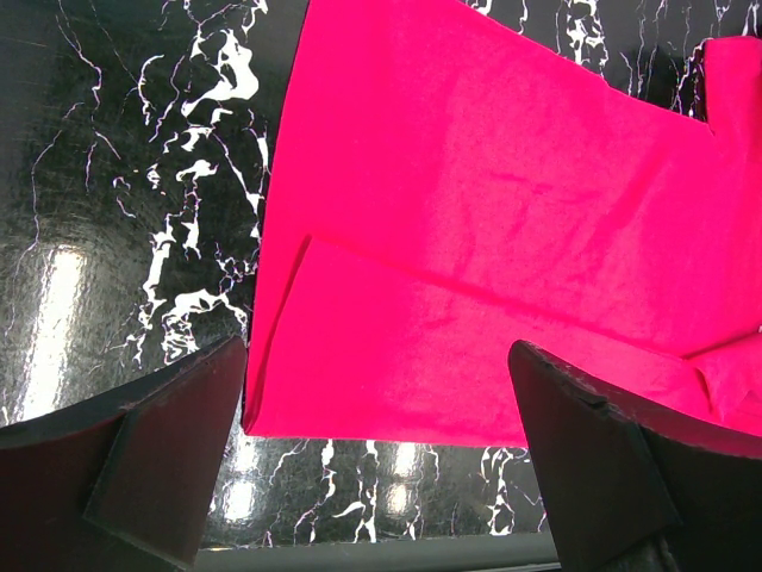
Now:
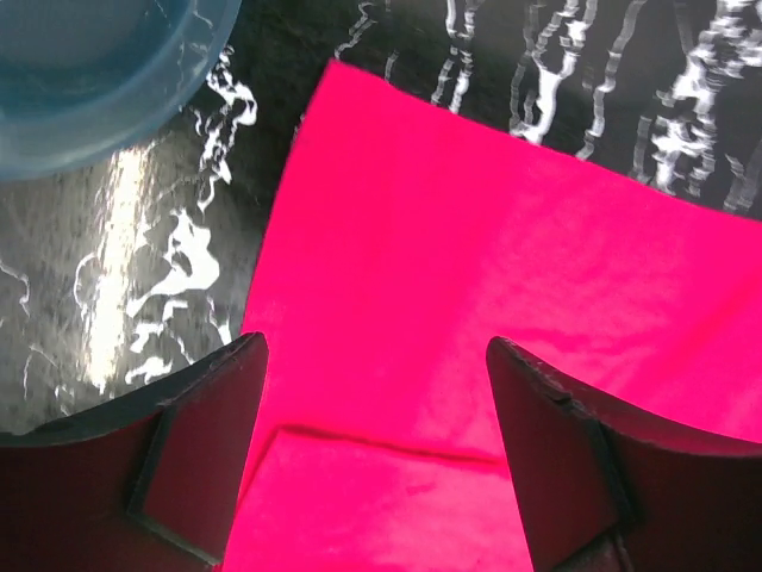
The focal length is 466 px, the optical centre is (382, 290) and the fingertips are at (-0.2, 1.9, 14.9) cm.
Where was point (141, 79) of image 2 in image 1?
out of view
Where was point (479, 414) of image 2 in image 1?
[478, 246]
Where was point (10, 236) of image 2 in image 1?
[88, 29]
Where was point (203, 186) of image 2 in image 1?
[246, 14]
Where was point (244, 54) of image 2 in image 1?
out of view
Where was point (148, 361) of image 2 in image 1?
[197, 163]
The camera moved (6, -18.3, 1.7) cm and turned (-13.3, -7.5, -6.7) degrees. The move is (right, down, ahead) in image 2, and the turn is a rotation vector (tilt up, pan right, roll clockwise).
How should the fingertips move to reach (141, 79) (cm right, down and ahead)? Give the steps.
Match in image 1: out of view, so can't triangulate
Depth by eye ~ 13.4 cm
Right of the camera ~ -7.1 cm
Down from the camera ~ -6.2 cm
From the fingertips = (right, down, depth) - fingertips = (-7.1, -6.2, 13.4) - (-0.2, 1.9, 14.9) = (-6.9, -8.1, -1.5) cm
Between the fingers? no
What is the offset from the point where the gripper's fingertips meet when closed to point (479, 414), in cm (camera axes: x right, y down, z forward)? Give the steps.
Match in image 1: (478, 246)
Lens distortion: small
With the camera's turn undone = (478, 246) rotated by (13.3, 7.5, 6.7) degrees = (562, 145)
Parallax in y = 145 - 414 = -269 px
Pixels from centre = 145 - 290 = -145 px
Depth = (focal length * move down - pixels from centre * move ahead) / parallax = (466 * (-18.3) - (-145) * 1.7) / (-269) = (-8527.8 - (-246.5)) / (-269) = -8281.3 / (-269) = 30.8 cm
Right of the camera = (x - centre x) * depth / focal length = (479 - 382) * 30.8 / 466 = 6.4 cm
Down from the camera = (y - centre y) * depth / focal length = (414 - 290) * 30.8 / 466 = 8.2 cm
From the fingertips = (right, down, depth) - fingertips = (6.4, 8.2, 30.8) - (-0.2, 1.9, 14.9) = (6.6, 6.3, 15.9) cm
Between the fingers? no
